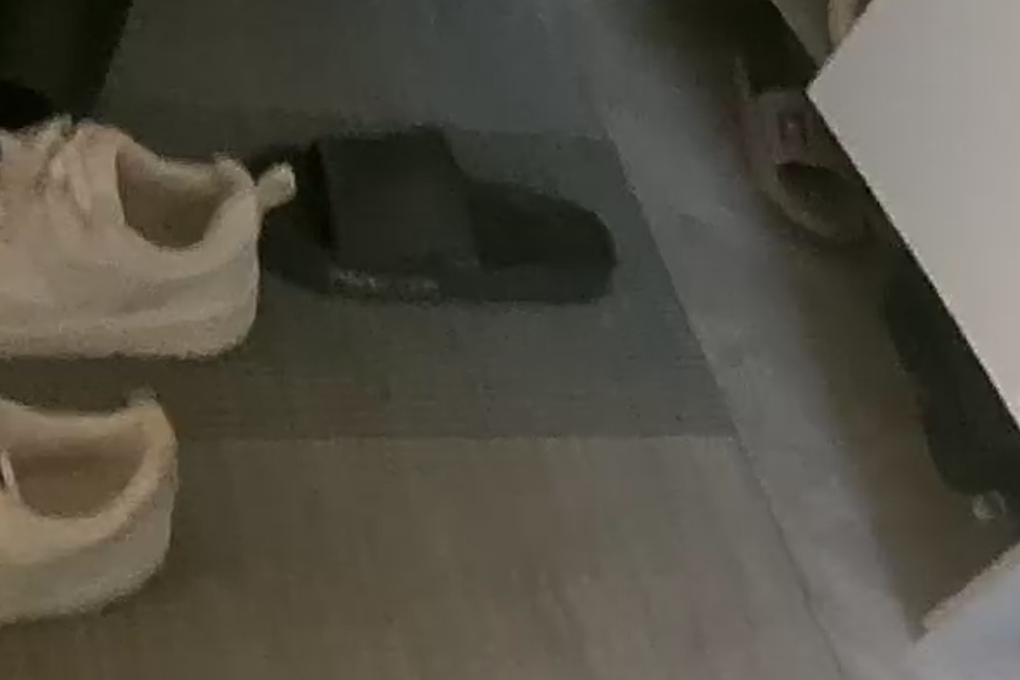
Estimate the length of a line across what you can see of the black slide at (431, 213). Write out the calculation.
True span ~ 12.2 cm
Endpoints: (431, 129), (431, 302)
Span in pixels = 302 - 129 = 173 px
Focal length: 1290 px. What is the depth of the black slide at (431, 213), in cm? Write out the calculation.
Distance = focal length * true span / span in pixels = 1290 * 12.2 / 173 = 91.0 cm
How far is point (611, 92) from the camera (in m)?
1.130
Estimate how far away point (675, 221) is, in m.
1.068
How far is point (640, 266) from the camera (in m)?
1.010
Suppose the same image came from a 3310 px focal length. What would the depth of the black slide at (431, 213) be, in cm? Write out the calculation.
Distance = focal length * true span / span in pixels = 3310 * 12.2 / 173 = 233.4 cm
